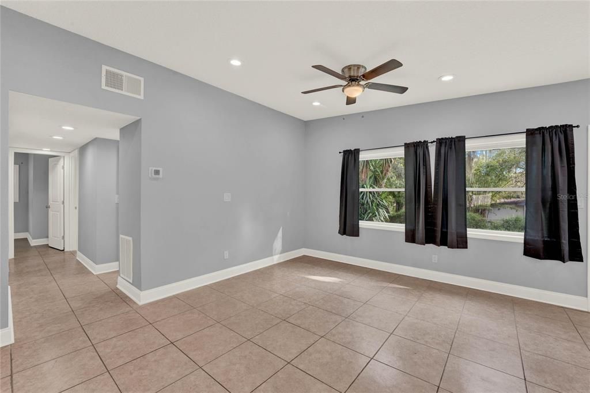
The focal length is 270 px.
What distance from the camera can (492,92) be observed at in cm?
391

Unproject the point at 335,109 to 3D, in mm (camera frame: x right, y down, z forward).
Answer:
(739, -1610, 4945)

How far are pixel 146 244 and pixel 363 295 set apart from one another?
291 cm

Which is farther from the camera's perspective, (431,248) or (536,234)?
(431,248)

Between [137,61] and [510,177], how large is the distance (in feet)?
17.1

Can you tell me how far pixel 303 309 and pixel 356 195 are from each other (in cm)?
260

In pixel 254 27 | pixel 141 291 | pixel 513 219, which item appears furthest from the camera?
pixel 513 219

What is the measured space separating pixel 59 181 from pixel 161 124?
444 cm

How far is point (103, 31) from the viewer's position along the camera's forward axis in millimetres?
2627

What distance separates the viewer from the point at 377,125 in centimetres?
493

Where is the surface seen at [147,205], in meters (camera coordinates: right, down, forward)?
(-1.83, 0.11, 3.32)

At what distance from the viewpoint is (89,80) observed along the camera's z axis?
2.78 metres

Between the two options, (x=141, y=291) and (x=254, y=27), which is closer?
(x=254, y=27)

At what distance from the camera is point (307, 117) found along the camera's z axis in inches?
220

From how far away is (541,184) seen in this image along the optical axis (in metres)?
3.54

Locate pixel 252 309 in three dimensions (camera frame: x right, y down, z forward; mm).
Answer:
(-508, 1340, 3174)

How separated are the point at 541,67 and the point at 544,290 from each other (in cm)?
282

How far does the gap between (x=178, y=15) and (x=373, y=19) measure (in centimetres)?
172

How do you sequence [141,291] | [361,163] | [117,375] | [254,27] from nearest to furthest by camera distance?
1. [117,375]
2. [254,27]
3. [141,291]
4. [361,163]

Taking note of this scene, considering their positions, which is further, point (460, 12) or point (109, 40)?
point (109, 40)

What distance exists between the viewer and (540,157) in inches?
140

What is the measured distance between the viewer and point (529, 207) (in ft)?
11.8

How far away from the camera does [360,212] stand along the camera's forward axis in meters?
5.31
